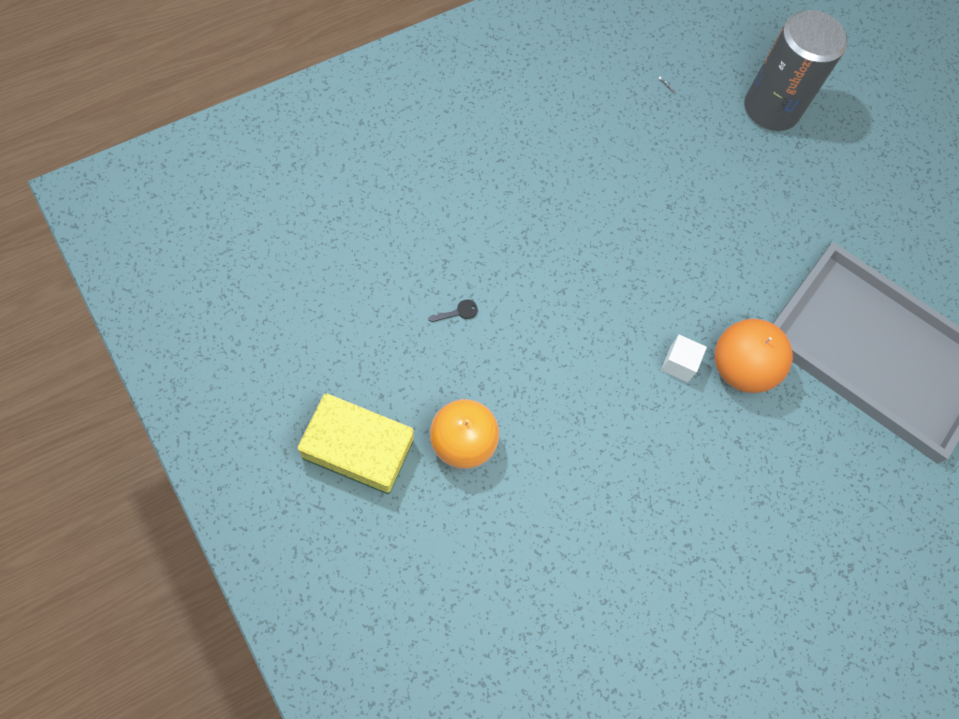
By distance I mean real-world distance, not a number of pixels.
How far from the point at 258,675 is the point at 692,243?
1080mm

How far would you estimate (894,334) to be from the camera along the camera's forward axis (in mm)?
893

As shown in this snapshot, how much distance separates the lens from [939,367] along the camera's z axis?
0.883 meters

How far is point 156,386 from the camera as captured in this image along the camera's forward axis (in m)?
0.820

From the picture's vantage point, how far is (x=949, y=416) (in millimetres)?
864

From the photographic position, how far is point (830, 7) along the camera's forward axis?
1055mm

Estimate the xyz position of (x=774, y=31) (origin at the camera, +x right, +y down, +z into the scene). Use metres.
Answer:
(0.350, -0.390, 1.034)

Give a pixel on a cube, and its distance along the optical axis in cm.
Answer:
(684,359), 83.7 cm

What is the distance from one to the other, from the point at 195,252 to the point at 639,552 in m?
0.522

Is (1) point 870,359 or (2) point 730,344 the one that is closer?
(2) point 730,344

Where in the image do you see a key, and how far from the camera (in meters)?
[460, 311], 0.867 meters

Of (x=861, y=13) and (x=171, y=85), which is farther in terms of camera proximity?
(x=171, y=85)

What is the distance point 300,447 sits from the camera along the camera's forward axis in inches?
30.38

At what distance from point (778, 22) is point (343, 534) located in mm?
780

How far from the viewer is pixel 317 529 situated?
78.1 cm

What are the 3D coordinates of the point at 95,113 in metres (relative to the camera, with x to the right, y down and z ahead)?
(-0.840, -0.537, 1.903)

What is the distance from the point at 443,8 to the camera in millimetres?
2081

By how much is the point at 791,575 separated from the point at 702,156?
0.453 metres

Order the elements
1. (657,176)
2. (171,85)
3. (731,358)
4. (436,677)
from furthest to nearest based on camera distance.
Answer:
(171,85)
(657,176)
(731,358)
(436,677)
